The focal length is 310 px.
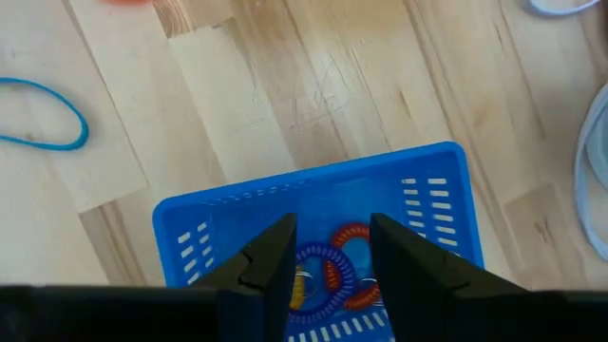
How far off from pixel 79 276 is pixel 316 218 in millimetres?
146

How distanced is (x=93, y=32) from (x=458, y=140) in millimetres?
246

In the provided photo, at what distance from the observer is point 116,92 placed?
0.18 m

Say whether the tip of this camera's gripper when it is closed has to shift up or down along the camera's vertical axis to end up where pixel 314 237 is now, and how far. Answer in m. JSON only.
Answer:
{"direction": "down", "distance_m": 0.023}

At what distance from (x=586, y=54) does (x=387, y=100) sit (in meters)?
0.17

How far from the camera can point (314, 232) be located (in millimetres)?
200

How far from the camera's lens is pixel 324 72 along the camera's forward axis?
0.669 ft

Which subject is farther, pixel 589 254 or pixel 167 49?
pixel 589 254

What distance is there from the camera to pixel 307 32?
7.96 inches

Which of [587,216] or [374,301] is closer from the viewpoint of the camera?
[374,301]

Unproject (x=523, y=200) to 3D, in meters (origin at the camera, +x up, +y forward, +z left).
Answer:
(-0.021, 0.227, -0.163)

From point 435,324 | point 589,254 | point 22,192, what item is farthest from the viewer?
point 589,254

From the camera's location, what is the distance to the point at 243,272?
0.06 meters

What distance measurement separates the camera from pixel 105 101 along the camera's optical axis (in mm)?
183

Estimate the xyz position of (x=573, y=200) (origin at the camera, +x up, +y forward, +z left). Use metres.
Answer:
(-0.021, 0.234, -0.205)

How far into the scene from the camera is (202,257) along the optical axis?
169 mm

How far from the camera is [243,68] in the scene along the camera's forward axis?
196 mm

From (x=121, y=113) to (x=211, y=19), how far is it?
0.08m

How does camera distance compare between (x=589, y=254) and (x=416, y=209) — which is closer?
(x=416, y=209)

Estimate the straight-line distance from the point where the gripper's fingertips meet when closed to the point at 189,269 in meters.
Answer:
0.08

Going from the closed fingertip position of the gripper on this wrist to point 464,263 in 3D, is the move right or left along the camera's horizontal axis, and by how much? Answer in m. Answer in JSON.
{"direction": "right", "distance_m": 0.025}

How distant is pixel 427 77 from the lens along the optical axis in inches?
8.47

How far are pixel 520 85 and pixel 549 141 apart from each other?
4.8 cm

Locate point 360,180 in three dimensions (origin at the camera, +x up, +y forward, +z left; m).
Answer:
(-0.005, 0.205, -0.037)

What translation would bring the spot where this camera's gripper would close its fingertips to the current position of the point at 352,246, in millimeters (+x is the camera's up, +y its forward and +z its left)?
(-30, 94, -21)

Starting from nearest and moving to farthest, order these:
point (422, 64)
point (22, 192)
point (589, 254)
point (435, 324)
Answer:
point (435, 324) → point (22, 192) → point (422, 64) → point (589, 254)

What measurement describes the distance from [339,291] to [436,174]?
92 mm
